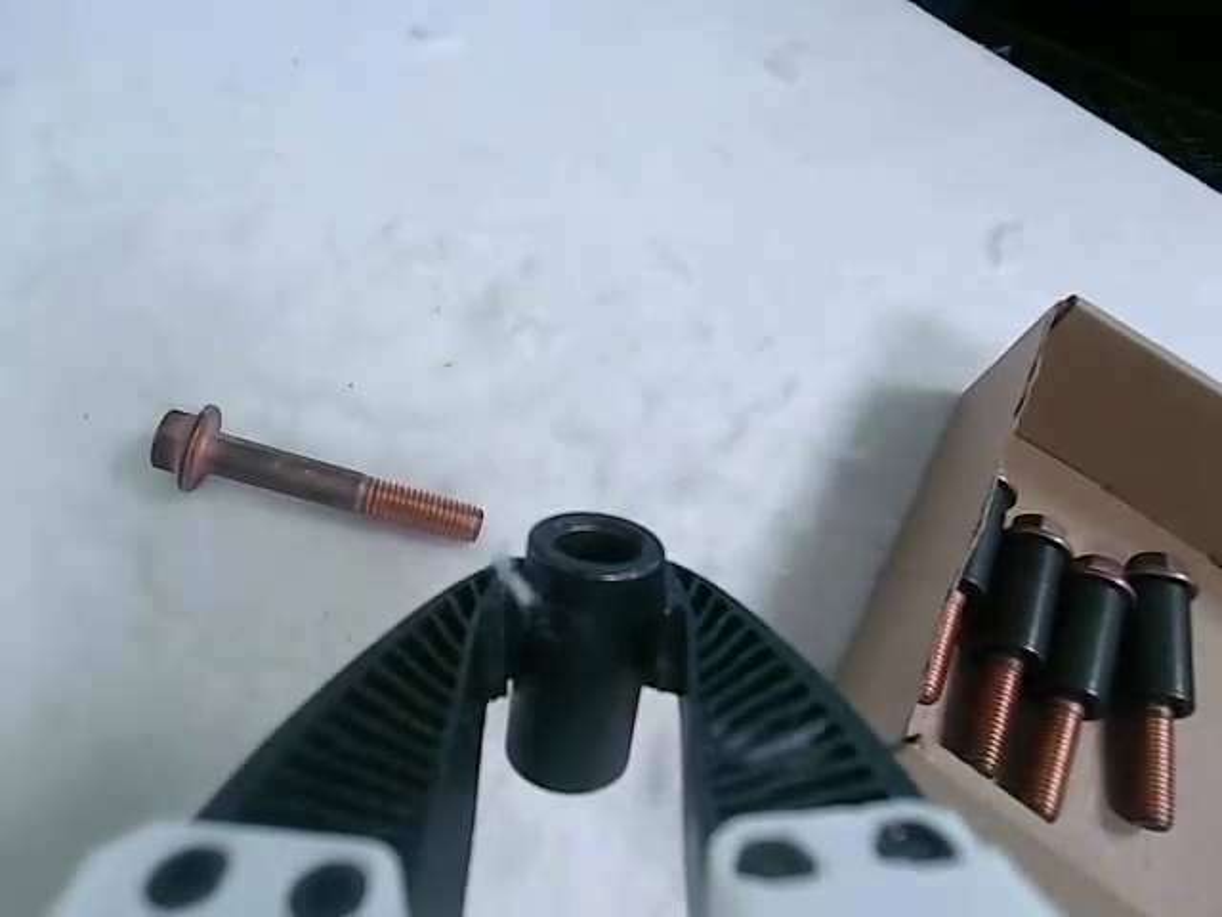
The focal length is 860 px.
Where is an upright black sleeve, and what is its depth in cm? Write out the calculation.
Position in the image: (583, 669)
Opposite edges: (588, 514), (600, 787)
Apparent size = √((600 - 588)² + (787 - 514)²) = 273 px
Physical size ≈ 4.2 cm
Depth = focal length · physical size / apparent size = 860 · 4.2 / 273 = 13.2 cm
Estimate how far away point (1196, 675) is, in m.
0.24
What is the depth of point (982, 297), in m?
0.30
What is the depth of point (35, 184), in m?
0.23
